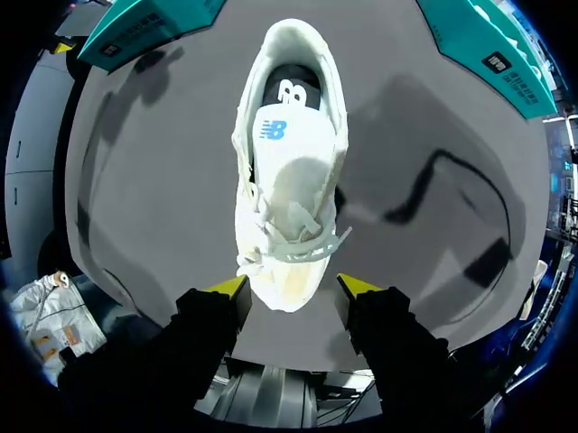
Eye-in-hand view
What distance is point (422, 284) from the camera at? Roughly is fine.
22 centimeters
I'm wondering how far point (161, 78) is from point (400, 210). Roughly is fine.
44 centimeters
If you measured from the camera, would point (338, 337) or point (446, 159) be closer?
point (446, 159)
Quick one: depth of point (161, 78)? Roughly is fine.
22 centimeters
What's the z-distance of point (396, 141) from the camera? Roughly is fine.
21 centimeters
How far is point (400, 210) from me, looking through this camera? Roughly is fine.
22 centimeters
